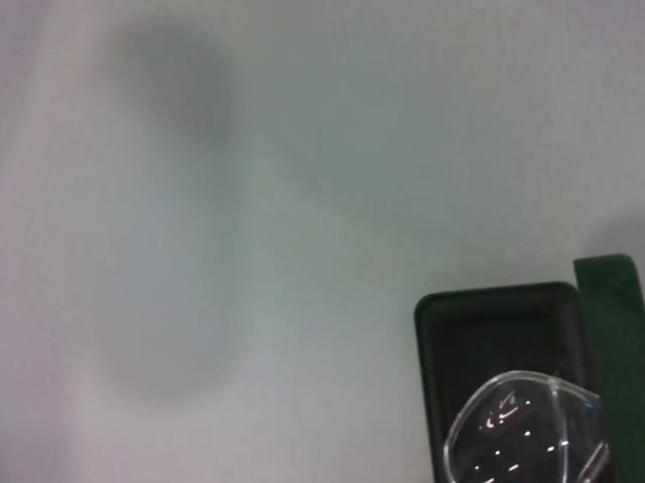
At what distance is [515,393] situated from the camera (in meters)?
0.238

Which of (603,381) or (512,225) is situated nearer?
(603,381)

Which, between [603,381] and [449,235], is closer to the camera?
[603,381]

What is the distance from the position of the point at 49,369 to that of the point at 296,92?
0.550 feet

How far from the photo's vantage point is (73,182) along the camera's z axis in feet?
0.957

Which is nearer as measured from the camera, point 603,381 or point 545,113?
point 603,381

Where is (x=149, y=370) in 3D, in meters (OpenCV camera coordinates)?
(-0.078, 0.056, 0.267)

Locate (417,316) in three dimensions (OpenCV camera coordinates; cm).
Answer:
(3.7, 3.0, 25.2)

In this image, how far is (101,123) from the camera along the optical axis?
0.973 feet

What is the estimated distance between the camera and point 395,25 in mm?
287

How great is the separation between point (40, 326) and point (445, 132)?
202mm

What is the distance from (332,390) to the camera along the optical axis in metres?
0.256

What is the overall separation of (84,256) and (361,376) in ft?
0.454

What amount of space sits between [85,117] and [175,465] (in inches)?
6.64

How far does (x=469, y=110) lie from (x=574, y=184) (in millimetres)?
56

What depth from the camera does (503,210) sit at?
26.1 centimetres

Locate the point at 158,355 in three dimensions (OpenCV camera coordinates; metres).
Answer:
(-0.075, 0.049, 0.268)

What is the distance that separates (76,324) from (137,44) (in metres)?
0.139

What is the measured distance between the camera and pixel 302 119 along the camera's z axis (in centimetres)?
28.3

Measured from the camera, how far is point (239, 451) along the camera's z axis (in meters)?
0.256

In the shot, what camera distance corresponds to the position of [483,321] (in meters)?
0.247
